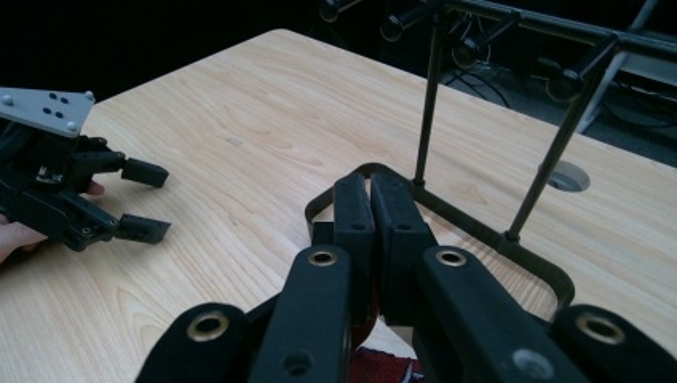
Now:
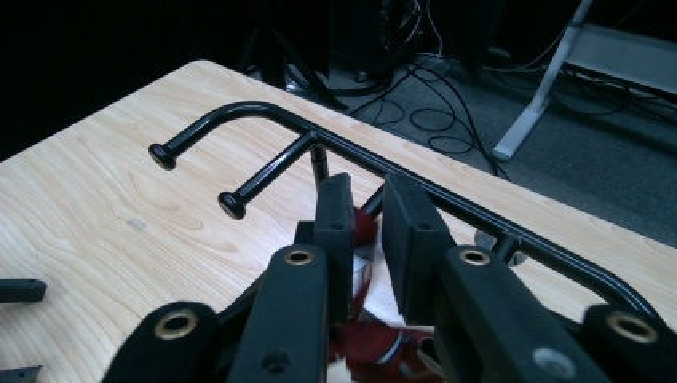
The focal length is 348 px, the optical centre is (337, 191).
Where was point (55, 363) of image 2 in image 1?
[176, 229]
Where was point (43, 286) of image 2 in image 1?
[166, 173]
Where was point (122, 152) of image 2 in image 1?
[217, 91]
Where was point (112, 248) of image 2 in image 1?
[215, 156]
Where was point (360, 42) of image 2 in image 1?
[410, 43]
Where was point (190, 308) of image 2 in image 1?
on the gripper
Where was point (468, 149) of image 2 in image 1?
hidden
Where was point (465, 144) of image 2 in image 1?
hidden
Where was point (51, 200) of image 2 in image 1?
[162, 121]
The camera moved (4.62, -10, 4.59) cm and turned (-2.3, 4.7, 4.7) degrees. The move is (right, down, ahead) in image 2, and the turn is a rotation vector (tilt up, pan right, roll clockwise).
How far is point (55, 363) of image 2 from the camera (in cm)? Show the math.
In image 1: (176, 229)
Lens distortion: small
With the camera's turn undone = (176, 229) rotated by (2.3, -4.7, -4.7) degrees = (144, 231)
Shift in y = 231 − 363 = -132 px
Pixels from centre = 231 − 191 = 40 px
Depth = (focal length × move down − pixels from centre × move ahead) / shift = (348 × (-10) − 40 × 4.59) / (-132) = (-3480 − 183.6) / (-132) = -3663.6 / (-132) = 27.8 cm
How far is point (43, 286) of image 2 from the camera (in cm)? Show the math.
In image 1: (166, 173)
Lens distortion: small
With the camera's turn undone = (166, 173) rotated by (2.3, -4.7, -4.7) degrees = (127, 174)
Shift in y = 174 − 286 = -112 px
Pixels from centre = 174 − 191 = -17 px
Depth = (focal length × move down − pixels from centre × move ahead) / shift = (348 × (-10) − (-17) × 4.59) / (-112) = (-3480 − (-78.03)) / (-112) = -3401.97 / (-112) = 30.4 cm
